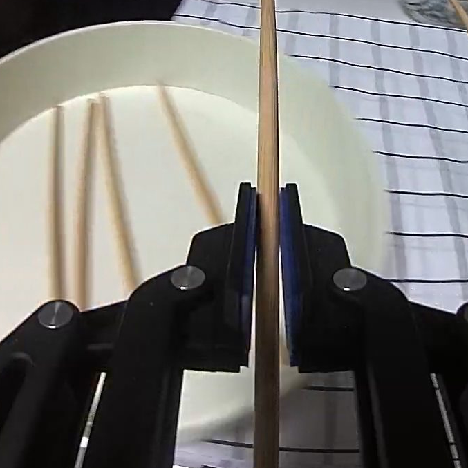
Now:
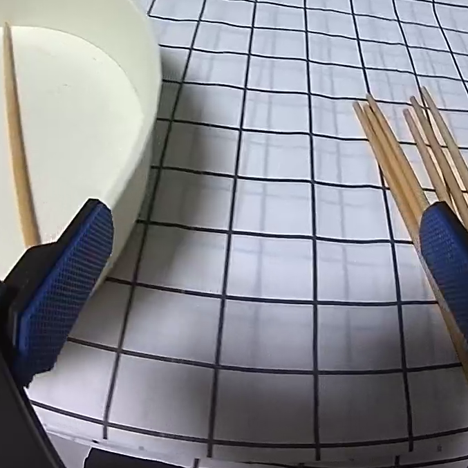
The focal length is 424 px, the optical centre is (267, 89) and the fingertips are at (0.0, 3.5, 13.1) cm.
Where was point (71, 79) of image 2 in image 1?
[245, 146]
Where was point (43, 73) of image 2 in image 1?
[213, 138]
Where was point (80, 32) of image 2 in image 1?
[236, 98]
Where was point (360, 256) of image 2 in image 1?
out of view
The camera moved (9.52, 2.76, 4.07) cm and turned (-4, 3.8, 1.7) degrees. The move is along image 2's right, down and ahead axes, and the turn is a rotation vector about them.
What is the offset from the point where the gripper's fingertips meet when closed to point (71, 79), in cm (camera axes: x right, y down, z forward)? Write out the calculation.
Same point in image 1: (245, 146)
Lens distortion: too large to triangulate
Estimated depth ≈ 26.3 cm
Right of the camera ≈ -13.2 cm
Down from the camera ≈ -0.6 cm
Offset = (right, down, depth) - fingertips = (-13.2, -0.6, 26.3) - (0.0, 3.5, 13.1) = (-13.2, -4.1, 13.2) cm
Between the fingers? no
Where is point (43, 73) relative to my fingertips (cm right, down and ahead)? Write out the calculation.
Same point in image 1: (213, 138)
Lens distortion: too large to triangulate
Estimated depth ≈ 26.4 cm
Right of the camera ≈ -15.5 cm
Down from the camera ≈ -1.1 cm
Offset = (right, down, depth) - fingertips = (-15.5, -1.1, 26.4) - (0.0, 3.5, 13.1) = (-15.5, -4.6, 13.3) cm
Between the fingers? no
